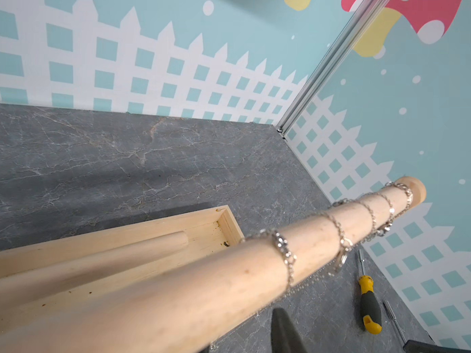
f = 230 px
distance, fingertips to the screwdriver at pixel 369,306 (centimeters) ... 43.0
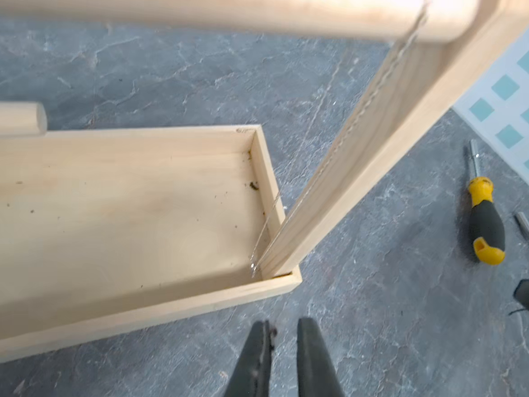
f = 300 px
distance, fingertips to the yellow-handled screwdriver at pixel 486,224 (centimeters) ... 34.2
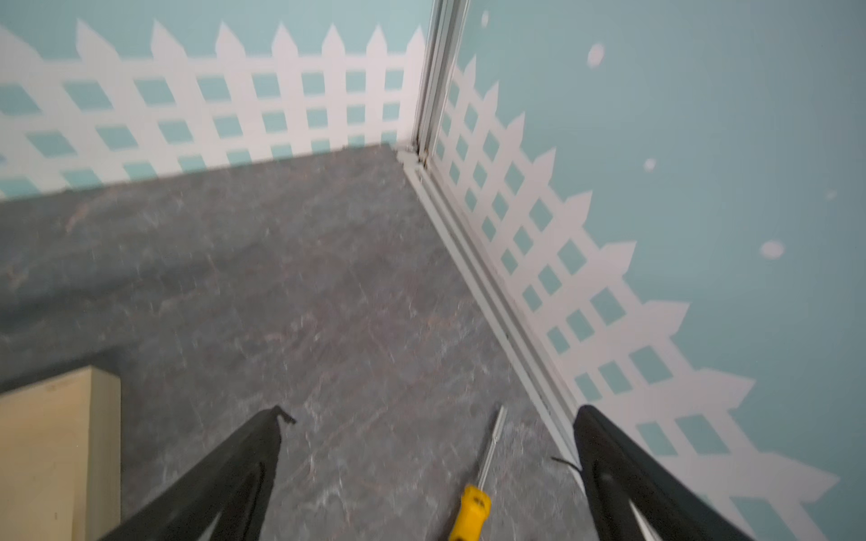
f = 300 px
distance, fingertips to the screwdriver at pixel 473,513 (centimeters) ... 22.8
